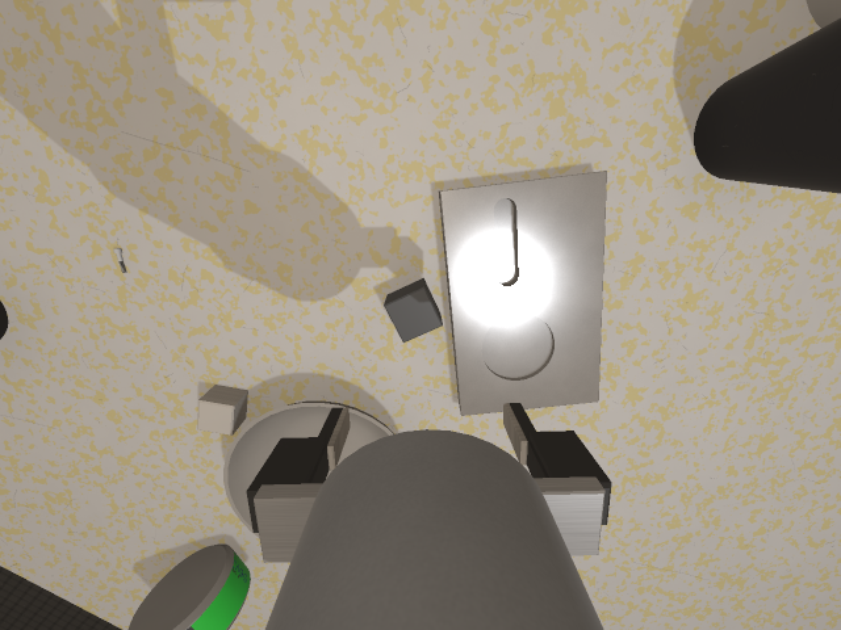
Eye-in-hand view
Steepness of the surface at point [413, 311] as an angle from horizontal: 0 deg
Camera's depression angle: 72 deg
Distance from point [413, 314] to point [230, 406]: 15.1 centimeters
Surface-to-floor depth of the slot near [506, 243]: 0.8 centimeters
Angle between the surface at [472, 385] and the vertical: 90 deg
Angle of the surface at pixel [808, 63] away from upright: 7 deg
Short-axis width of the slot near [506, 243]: 1.5 centimeters
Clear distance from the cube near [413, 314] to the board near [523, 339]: 0.7 centimeters
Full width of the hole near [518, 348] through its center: 5.2 centimeters
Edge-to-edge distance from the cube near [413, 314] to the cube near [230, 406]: 13.3 centimeters
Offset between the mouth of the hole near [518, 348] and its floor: 0.4 centimeters
